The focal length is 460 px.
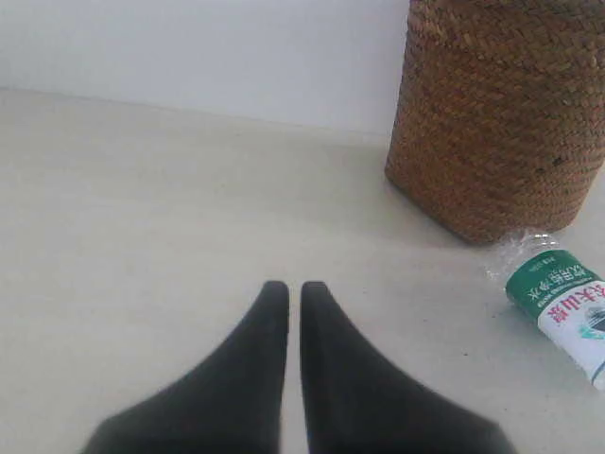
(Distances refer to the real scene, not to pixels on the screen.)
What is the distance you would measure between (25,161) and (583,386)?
1.893 feet

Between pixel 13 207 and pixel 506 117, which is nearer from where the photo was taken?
pixel 506 117

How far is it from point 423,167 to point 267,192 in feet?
0.55

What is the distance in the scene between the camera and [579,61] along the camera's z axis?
1.141 feet

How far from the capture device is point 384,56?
1.973 feet

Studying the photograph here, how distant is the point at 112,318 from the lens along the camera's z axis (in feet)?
1.15

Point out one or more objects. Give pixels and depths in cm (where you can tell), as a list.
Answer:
- basket [501,113]: 39.9 cm
- bottle [558,303]

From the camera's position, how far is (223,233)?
0.44 metres

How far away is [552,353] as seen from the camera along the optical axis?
0.34m

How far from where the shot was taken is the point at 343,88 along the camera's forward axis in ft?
2.08

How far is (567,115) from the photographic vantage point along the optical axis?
379 millimetres

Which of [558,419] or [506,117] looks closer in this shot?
[558,419]

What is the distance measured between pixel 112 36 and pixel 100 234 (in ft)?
1.10

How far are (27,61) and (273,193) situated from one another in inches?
17.63

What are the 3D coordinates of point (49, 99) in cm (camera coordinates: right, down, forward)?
(-36.4, -15.4, 68.1)

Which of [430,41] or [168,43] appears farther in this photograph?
[168,43]

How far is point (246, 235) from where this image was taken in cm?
44.0

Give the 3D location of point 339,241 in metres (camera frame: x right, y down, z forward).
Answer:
(0.037, 0.034, 0.439)
